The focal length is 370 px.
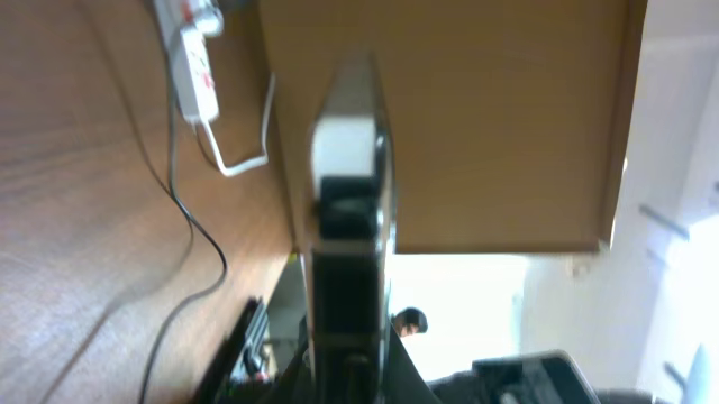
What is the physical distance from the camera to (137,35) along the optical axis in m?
0.387

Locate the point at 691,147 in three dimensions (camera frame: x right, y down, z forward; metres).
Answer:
(2.038, -0.339, 2.221)

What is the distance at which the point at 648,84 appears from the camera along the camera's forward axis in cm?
211.5

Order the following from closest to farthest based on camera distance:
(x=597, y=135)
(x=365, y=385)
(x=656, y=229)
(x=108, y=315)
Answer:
(x=365, y=385) < (x=108, y=315) < (x=597, y=135) < (x=656, y=229)

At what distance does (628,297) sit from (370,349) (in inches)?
129.05

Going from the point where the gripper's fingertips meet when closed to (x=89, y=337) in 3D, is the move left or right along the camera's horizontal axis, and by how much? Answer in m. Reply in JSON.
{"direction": "left", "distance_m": 0.224}

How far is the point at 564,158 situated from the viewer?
0.823 meters

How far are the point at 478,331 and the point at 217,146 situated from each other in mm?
2798

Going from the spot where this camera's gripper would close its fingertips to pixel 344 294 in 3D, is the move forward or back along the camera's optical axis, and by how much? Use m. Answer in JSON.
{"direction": "back", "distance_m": 0.039}

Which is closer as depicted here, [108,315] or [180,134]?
[108,315]

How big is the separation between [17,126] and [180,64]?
8.62 inches

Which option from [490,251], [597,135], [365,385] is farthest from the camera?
[490,251]

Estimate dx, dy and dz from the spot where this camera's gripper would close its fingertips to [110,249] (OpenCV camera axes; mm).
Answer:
(-226, 9, 233)

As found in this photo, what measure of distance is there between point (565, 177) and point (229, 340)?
0.778 metres

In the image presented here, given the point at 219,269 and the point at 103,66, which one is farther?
the point at 219,269

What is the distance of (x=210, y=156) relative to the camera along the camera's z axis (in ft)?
1.740

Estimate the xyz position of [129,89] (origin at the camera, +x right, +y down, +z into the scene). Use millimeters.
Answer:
(-236, -116, 369)

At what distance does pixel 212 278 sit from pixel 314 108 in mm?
482

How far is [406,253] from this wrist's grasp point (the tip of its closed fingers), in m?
0.872

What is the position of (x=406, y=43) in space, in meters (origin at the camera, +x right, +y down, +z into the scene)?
(0.097, -0.340, 0.774)

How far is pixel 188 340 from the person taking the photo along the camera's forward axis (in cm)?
44.0

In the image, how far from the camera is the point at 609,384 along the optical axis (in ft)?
9.401

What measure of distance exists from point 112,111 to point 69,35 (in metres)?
0.069

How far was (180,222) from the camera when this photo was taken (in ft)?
1.455

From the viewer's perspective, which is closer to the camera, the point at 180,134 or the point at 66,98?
the point at 66,98

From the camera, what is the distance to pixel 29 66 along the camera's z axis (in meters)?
0.265

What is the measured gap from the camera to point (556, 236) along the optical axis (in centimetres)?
89.3
